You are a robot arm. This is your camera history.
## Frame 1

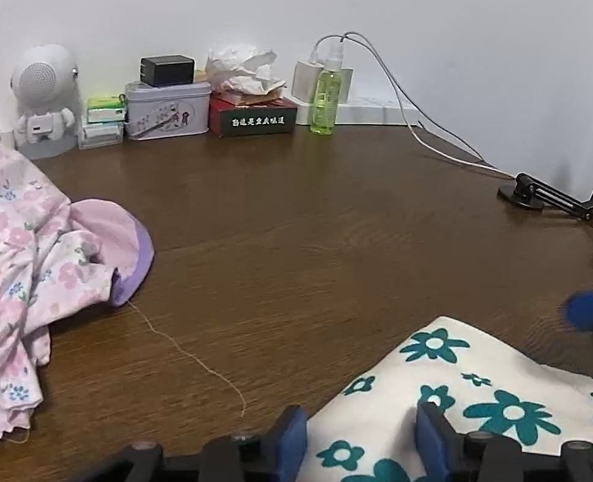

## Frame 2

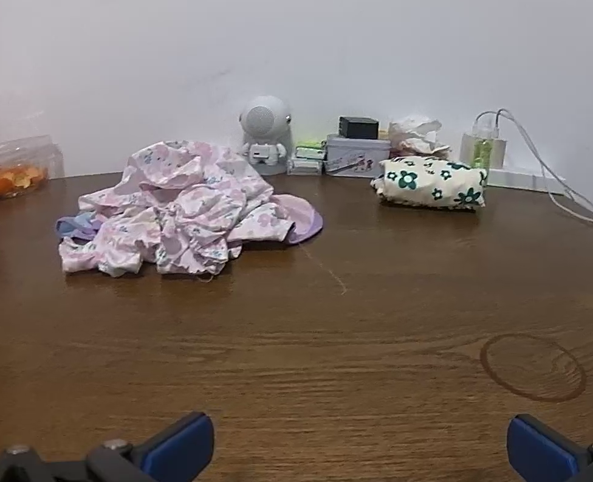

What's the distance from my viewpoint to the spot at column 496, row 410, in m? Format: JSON {"result_m": 0.228}
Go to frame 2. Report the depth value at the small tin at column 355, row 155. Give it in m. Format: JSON {"result_m": 0.731}
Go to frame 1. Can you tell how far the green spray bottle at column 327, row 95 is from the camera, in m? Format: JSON {"result_m": 0.585}
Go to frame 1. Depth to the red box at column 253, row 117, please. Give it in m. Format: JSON {"result_m": 0.551}
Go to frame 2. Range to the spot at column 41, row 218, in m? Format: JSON {"result_m": 0.565}
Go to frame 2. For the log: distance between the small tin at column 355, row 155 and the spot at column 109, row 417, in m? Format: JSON {"result_m": 0.594}
